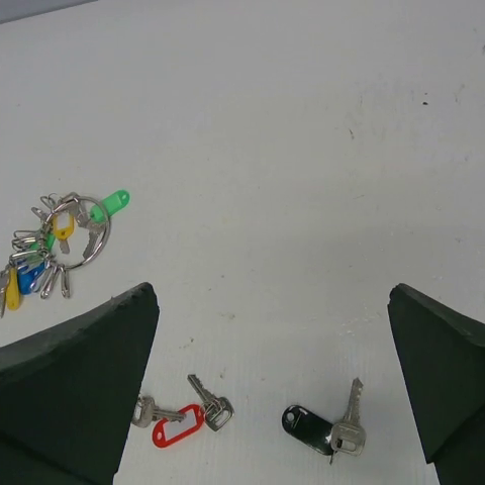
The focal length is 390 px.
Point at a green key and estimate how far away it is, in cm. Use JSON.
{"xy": [117, 201], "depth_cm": 42.5}
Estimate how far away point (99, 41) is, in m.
0.54
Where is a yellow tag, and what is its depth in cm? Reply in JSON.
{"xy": [11, 290], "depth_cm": 41.9}
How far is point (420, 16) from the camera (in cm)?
40.4
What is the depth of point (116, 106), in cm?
48.3
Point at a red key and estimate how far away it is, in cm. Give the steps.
Location: (169, 431)
Opposite edges: (153, 439), (203, 412)
Span in the image = sqrt((203 - 153)**2 + (439 - 412)**2) = 57 px
Physical span ~ 4.9 cm
Depth = focal length * physical span / span in the image = 390 * 4.9 / 57 = 33.5 cm
